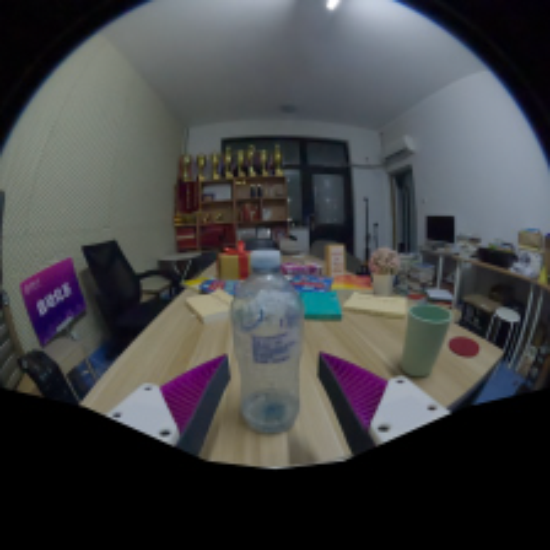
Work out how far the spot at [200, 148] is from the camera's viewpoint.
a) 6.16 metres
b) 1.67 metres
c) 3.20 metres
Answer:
c)
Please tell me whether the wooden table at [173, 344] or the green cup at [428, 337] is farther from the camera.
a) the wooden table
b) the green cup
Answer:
a)
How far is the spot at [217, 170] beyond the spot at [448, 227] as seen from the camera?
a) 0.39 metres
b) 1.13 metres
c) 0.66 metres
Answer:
b)
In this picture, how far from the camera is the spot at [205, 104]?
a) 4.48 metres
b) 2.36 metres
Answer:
b)
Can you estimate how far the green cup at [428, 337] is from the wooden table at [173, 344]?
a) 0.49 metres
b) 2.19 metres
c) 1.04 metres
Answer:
a)
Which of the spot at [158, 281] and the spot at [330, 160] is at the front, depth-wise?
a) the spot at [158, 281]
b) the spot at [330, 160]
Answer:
a)
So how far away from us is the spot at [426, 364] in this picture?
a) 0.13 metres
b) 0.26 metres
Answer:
b)
